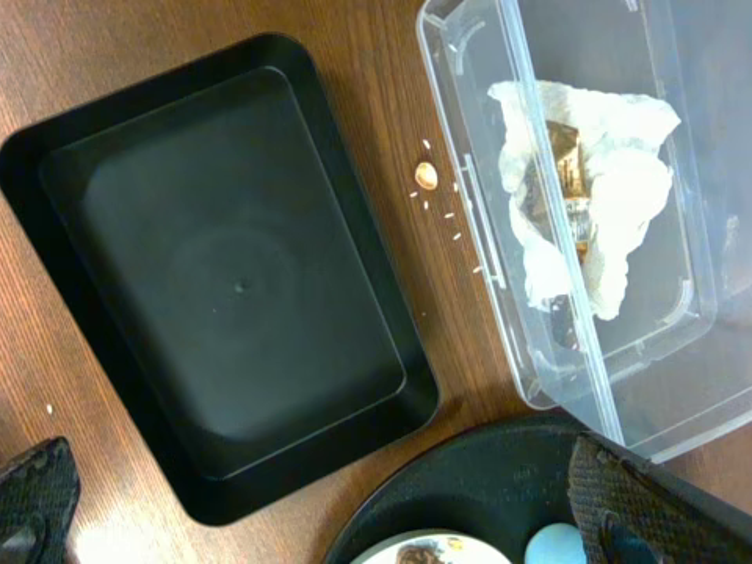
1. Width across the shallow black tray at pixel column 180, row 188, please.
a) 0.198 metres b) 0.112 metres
a)
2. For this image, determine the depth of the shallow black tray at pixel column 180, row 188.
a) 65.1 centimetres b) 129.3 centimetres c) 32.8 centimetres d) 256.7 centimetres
c)
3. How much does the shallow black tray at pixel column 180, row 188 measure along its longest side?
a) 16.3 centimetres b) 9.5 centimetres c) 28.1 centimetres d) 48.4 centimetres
c)
